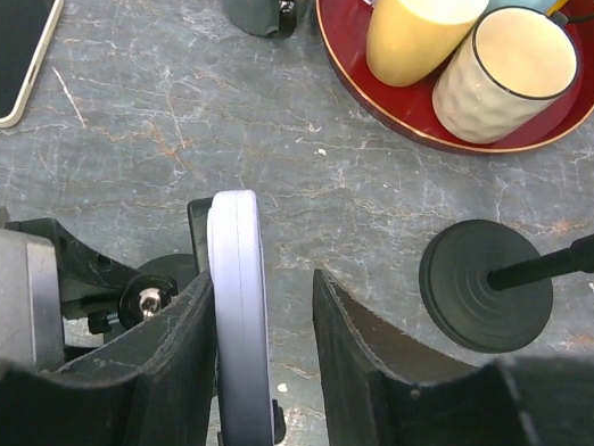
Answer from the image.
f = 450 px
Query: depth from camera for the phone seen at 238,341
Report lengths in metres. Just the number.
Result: 0.12
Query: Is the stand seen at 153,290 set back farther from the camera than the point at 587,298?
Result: no
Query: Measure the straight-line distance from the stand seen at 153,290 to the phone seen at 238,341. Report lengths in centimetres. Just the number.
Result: 11
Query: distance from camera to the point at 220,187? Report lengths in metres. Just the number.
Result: 0.38
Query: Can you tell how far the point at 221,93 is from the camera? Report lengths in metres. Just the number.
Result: 0.41
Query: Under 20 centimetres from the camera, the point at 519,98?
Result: no
